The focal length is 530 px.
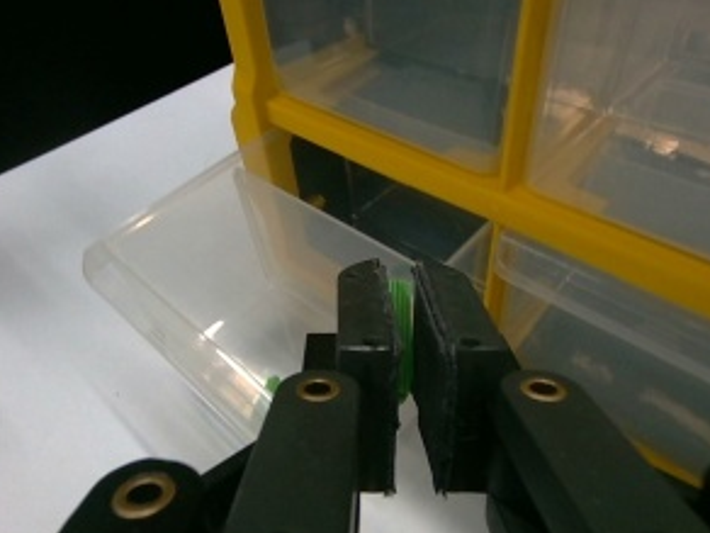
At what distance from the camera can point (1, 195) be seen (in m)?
0.431

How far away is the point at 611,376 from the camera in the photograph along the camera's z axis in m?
0.200

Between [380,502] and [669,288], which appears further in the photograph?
[380,502]

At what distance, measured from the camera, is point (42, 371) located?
29.5 cm

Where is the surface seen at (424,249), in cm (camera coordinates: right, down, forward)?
(4.0, -1.0, 30.9)

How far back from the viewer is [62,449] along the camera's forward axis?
0.258 meters

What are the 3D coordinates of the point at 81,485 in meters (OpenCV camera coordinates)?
(-0.128, 0.102, 0.243)

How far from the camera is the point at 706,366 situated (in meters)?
0.148

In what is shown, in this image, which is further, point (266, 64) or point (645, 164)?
point (266, 64)

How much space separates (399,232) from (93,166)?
0.950 ft

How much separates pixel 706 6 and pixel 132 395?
28.2cm

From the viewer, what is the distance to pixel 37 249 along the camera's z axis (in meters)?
0.376

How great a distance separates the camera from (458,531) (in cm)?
21.4

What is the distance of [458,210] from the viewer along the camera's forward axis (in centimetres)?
20.3

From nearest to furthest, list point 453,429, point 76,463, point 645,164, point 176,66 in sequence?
point 453,429, point 645,164, point 76,463, point 176,66

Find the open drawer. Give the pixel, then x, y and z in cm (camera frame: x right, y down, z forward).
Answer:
[203,273], at (-7.1, 0.3, 24.6)

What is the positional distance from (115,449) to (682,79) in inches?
10.58

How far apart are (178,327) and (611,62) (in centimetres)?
14.5
